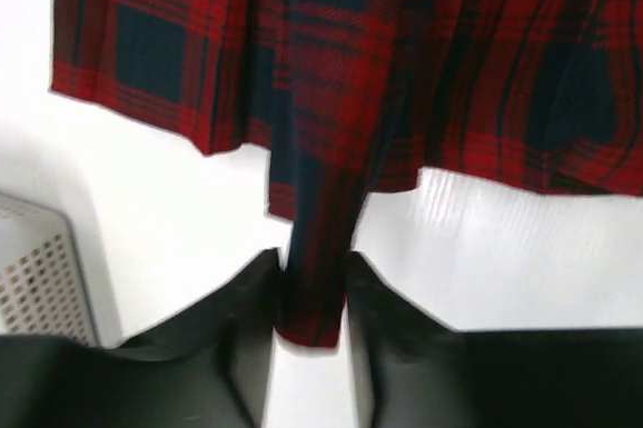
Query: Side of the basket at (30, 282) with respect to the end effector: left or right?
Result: left
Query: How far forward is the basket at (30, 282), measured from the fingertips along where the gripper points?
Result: 10.5 cm
